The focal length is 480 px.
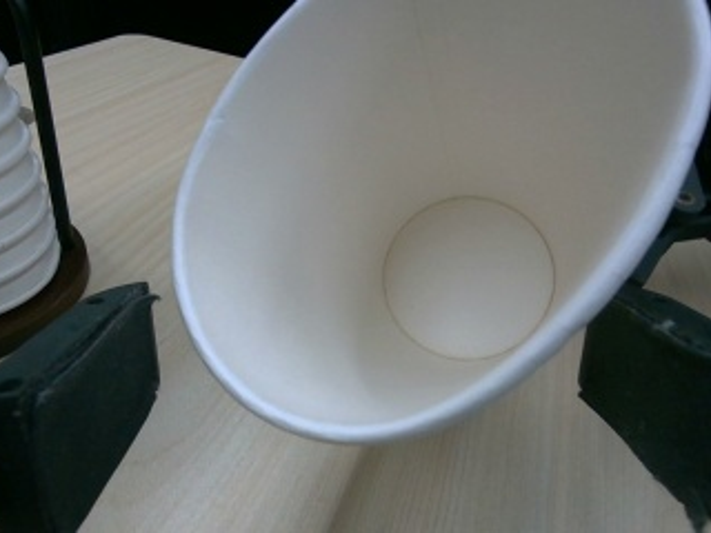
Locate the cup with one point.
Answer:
[436,223]

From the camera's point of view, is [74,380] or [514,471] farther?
[514,471]

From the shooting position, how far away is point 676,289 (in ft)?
0.98

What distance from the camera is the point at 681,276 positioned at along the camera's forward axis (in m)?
0.31

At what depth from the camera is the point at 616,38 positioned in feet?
0.27

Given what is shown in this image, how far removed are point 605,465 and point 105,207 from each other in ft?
0.92

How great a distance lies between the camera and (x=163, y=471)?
0.529 feet

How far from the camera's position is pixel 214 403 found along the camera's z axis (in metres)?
0.19

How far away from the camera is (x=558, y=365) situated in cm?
23.3

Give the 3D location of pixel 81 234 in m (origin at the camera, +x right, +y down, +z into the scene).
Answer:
(-0.148, -0.017, 0.251)

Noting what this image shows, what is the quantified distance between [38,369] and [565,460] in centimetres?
19.2

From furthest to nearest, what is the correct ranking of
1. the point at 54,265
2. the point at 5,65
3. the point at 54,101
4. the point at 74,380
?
the point at 54,101
the point at 54,265
the point at 5,65
the point at 74,380

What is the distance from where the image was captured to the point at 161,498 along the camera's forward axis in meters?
0.15

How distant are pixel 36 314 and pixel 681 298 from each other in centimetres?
34.0

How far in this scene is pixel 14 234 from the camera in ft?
0.59

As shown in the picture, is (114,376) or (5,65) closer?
(114,376)

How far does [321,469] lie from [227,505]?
1.35 inches

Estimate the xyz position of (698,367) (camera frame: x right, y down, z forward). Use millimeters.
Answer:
(47, 14, 68)
